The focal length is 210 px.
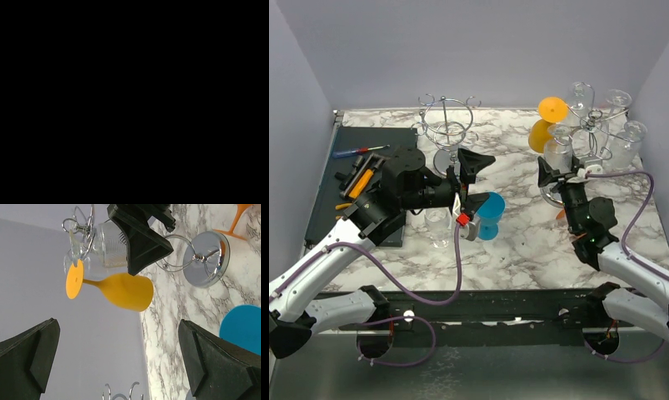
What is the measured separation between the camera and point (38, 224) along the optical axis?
2.713ft

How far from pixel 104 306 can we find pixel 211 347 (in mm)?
732

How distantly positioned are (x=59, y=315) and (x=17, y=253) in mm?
271

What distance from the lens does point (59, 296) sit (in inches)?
29.51

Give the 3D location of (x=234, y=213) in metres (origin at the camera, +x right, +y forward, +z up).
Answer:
(0.245, 0.499, 0.210)

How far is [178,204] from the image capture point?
697mm

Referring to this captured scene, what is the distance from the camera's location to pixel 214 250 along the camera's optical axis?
1.709 ft

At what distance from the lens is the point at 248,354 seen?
0.087 metres

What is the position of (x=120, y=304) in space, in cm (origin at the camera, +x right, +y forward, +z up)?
(-2.0, 44.4, -0.5)

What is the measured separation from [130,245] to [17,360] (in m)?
0.213

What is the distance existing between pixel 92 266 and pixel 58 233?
1.895 feet

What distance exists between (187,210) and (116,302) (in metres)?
0.410

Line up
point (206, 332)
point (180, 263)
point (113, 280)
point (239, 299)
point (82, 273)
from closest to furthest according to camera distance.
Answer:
point (206, 332) < point (82, 273) < point (113, 280) < point (239, 299) < point (180, 263)

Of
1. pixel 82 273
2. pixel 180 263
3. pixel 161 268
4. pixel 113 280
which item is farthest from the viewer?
pixel 161 268

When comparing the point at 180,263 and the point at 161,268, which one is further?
the point at 161,268

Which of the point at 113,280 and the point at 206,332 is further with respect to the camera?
the point at 113,280

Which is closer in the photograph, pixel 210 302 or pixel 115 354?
pixel 210 302

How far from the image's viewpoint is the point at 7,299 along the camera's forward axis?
2.197 ft

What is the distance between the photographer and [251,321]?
0.310 m

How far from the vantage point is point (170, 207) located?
0.735m

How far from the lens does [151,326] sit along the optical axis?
77.2cm

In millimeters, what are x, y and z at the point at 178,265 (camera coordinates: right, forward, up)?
(149, 669, 115)

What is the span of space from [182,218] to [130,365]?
0.528 meters
